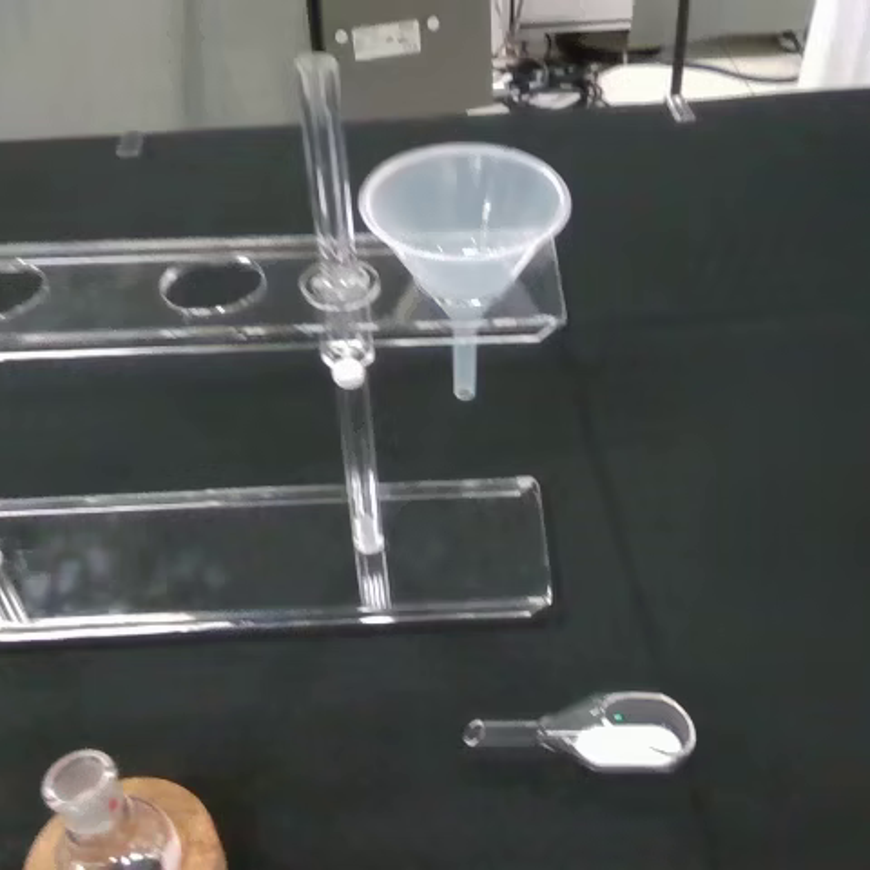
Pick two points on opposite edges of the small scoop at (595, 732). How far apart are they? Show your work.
True size ≈ 10.8 cm
Opposite edges: (464, 732), (695, 732)
Apparent size = 695 − 464 = 231 px
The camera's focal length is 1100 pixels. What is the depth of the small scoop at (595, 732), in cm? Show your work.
Depth = focal length × true size / apparent size = 1100 × 10.8 / 231 = 51.4 cm
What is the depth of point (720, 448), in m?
0.682
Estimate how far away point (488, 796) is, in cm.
50.9
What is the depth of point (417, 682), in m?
0.555
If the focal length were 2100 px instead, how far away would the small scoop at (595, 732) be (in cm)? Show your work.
Depth = focal length × true size / apparent size = 2100 × 10.8 / 231 = 98.2 cm
